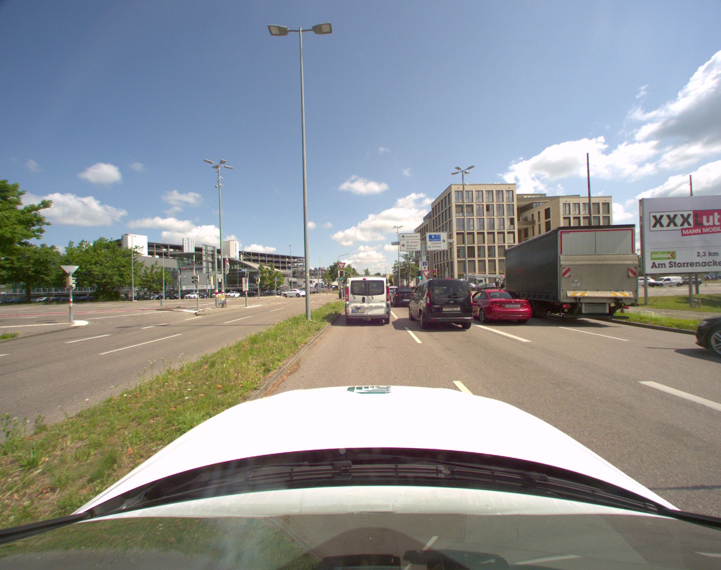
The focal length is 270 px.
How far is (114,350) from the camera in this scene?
761cm

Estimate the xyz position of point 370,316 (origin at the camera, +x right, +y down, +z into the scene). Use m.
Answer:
(0.19, 1.28, 10.50)

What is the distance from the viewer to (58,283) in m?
48.4

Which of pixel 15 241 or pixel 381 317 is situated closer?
pixel 381 317

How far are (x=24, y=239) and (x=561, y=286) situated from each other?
3354cm

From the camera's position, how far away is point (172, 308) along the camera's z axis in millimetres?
30873

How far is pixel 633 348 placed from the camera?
20.7ft

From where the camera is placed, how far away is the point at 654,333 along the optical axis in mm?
8355

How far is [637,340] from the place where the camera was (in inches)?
292

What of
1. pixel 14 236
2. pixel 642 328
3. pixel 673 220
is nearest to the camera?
pixel 642 328

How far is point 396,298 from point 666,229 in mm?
15896

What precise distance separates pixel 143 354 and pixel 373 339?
5.85m

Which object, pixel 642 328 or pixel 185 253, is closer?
pixel 642 328

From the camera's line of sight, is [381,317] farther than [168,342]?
Yes

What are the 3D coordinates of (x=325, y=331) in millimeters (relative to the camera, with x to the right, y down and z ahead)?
(-1413, 1644, 9387)

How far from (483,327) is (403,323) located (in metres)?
3.04

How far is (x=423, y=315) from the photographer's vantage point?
9724 mm

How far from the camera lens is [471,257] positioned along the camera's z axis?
6840cm

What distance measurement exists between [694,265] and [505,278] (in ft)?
32.7

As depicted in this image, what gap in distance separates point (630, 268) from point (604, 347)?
544 centimetres

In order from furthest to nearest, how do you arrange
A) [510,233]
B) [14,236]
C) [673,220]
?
1. [510,233]
2. [14,236]
3. [673,220]

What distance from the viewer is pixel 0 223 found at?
17.1 m

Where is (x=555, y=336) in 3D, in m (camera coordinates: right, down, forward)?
(5.69, 1.57, 8.09)
